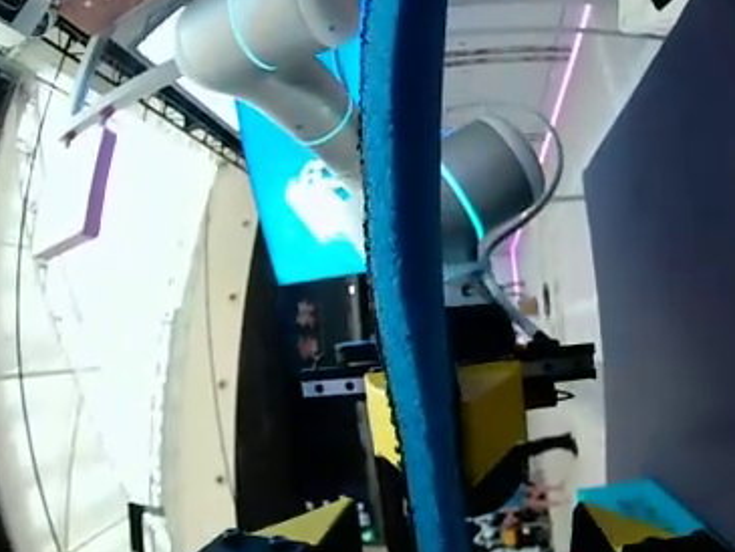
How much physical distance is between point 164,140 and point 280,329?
12.055 ft

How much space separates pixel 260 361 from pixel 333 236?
532.0cm

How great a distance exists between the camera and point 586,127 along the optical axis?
309.2 cm

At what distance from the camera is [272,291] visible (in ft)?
22.296

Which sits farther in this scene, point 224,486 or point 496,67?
point 224,486

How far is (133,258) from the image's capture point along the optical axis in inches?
183.77

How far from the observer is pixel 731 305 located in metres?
0.327

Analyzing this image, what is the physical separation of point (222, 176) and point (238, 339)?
2387mm

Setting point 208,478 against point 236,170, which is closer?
point 208,478

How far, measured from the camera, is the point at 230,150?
5.952m

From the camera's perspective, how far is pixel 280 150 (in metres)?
1.512

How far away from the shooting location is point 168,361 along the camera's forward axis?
18.095 ft

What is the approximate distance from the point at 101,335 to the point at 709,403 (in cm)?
524.7

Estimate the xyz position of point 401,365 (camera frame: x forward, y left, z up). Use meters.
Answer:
(0.062, -0.005, -0.013)

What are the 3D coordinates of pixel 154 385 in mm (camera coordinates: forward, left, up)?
(5178, 2985, -1324)

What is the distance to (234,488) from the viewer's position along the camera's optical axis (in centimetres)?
532.8

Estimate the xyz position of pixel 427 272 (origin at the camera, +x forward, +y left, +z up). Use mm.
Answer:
(62, -9, 0)

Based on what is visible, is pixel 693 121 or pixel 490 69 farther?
pixel 490 69

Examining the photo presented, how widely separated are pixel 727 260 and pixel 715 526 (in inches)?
12.80

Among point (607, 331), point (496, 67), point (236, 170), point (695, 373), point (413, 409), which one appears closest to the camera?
point (413, 409)

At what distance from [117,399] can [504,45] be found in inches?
218.87

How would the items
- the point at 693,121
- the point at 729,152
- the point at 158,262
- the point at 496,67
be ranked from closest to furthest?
the point at 729,152 → the point at 693,121 → the point at 496,67 → the point at 158,262

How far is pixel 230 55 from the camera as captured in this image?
1.193 feet
